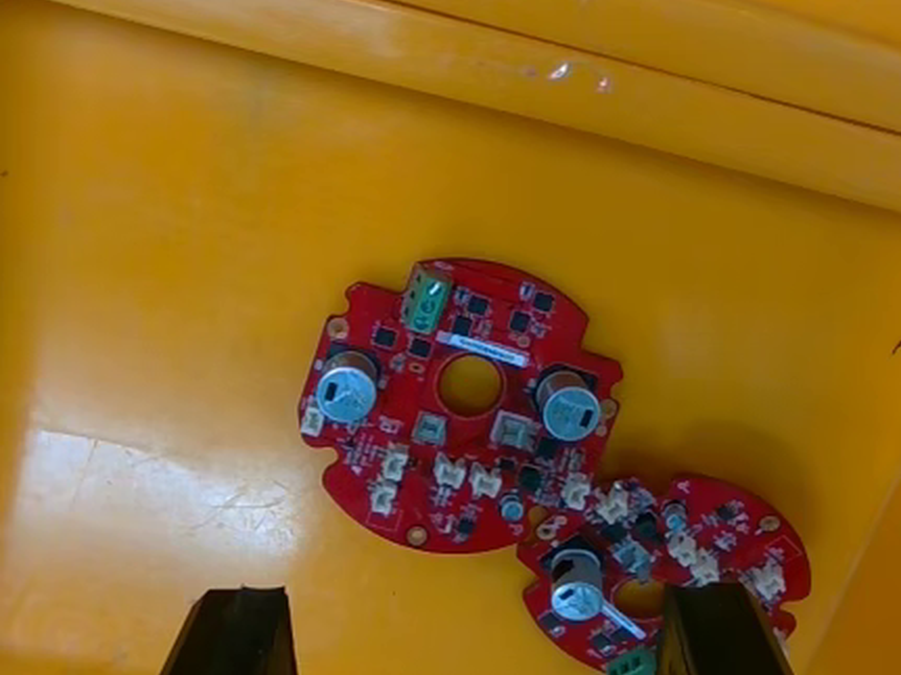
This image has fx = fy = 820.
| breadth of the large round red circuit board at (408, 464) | 9.2cm |
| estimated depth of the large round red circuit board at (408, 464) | 24.5cm |
